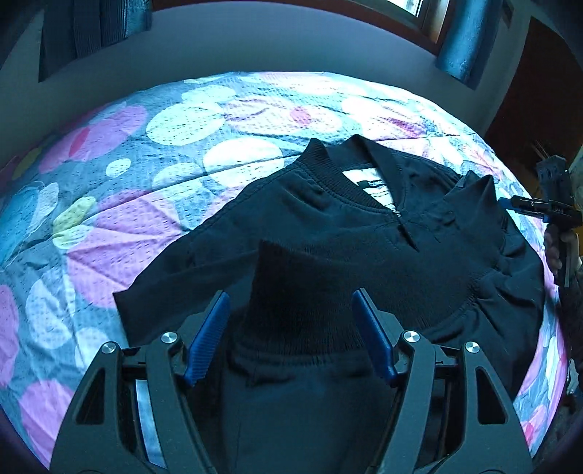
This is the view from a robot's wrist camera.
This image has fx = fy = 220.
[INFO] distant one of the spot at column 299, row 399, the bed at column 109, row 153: The bed at column 109, row 153
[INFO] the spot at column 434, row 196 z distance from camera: 9.7 inches
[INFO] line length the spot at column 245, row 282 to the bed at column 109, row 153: 10.1 inches
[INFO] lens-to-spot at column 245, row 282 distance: 5.7 inches
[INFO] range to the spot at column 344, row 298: 5.3 inches
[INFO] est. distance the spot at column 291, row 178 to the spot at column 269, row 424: 7.7 inches
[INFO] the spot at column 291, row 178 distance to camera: 8.2 inches
